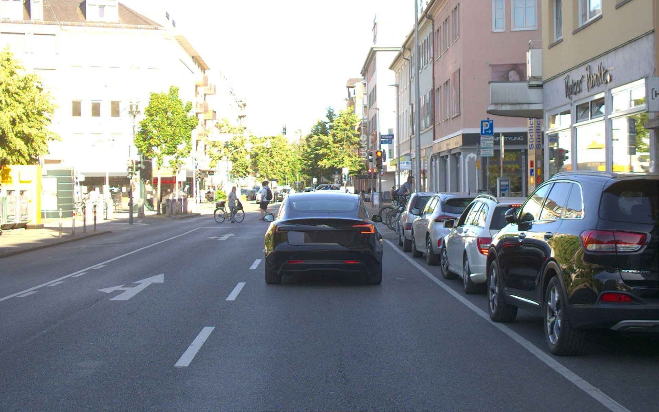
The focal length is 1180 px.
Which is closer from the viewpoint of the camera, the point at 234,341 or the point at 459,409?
the point at 459,409

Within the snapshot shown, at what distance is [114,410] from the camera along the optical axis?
26.5 ft

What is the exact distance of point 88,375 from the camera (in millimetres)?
9537

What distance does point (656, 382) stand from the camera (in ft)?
30.6

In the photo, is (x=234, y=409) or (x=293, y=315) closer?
(x=234, y=409)

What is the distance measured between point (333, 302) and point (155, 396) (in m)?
7.49

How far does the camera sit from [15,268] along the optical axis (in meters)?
24.7

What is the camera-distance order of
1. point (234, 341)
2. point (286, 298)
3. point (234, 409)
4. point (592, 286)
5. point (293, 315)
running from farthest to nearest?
point (286, 298) > point (293, 315) > point (234, 341) > point (592, 286) > point (234, 409)

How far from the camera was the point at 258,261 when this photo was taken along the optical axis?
2430cm

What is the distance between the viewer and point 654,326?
378 inches

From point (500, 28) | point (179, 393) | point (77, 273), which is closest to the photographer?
point (179, 393)

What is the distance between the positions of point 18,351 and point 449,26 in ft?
177

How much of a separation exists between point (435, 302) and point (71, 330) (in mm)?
5381

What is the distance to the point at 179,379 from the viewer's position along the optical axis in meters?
9.45

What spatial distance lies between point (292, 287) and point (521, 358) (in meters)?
7.90

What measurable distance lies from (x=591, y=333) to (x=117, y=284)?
1074cm

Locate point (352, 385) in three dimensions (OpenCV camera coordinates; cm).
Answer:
(20, 142, 917)

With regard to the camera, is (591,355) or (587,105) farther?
(587,105)

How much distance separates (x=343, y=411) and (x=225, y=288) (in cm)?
1008

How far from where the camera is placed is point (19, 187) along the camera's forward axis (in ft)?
142

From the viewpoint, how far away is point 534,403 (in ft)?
27.5

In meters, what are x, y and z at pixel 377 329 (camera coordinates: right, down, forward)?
(0.55, 1.39, 12.94)

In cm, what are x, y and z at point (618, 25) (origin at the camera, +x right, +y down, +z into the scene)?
(656, -394, 2650)
